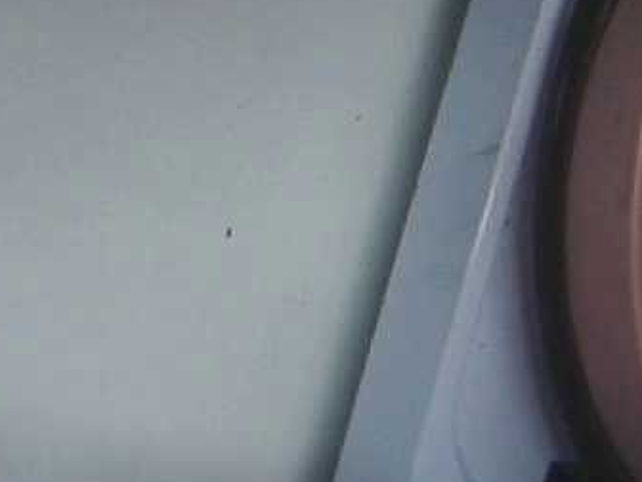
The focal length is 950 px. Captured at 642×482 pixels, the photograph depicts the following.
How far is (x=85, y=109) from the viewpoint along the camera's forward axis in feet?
0.761

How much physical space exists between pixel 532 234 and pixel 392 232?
49 mm

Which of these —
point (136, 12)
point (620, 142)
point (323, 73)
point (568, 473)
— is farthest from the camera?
point (323, 73)

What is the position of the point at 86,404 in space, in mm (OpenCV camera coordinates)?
(-60, 42, 238)

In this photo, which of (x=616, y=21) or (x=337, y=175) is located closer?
(x=616, y=21)

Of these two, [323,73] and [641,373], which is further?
[323,73]

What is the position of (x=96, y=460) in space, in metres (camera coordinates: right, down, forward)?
(-0.058, 0.056, 0.240)

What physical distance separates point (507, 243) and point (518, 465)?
6.1 cm

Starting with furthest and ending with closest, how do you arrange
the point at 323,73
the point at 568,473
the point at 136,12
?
1. the point at 323,73
2. the point at 136,12
3. the point at 568,473

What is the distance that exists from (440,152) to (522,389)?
0.221 feet

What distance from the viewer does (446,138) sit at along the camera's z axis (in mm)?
263

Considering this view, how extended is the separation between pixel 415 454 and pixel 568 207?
2.75 inches

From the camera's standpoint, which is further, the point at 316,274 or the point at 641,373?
the point at 316,274

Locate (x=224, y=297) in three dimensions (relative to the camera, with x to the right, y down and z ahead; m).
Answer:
(-0.026, 0.015, 0.259)

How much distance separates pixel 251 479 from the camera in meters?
0.267

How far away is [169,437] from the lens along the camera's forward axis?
0.252 meters

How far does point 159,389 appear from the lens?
25.0 cm

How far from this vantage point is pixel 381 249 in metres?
0.288

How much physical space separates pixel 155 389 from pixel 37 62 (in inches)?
3.48

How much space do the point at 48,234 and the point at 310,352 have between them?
8.6cm

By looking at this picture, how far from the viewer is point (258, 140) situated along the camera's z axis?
261 millimetres

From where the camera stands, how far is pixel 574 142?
23.2 cm

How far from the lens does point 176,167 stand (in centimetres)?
24.8
